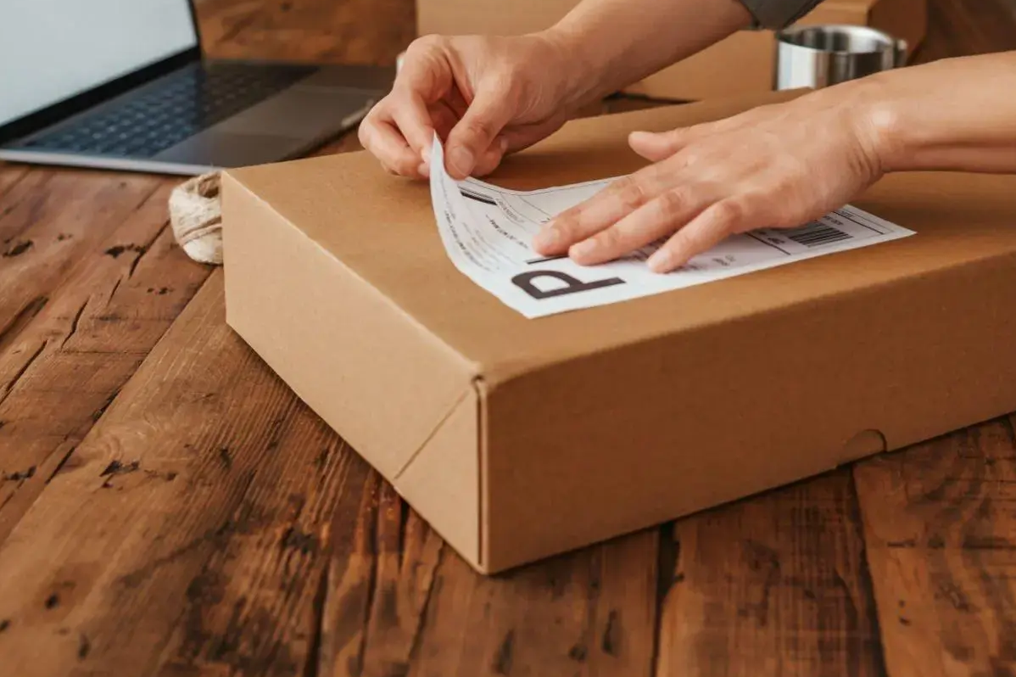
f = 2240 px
the point at [184, 518] camera range: 3.4 feet
the large cardboard box at [680, 352] vs the laptop keyboard farther: The laptop keyboard
the laptop z-depth: 5.1 feet
the point at [722, 554] camera depth: 3.3 feet
Distance (the laptop at [105, 17], the metal container at [834, 55]): 1.7 feet
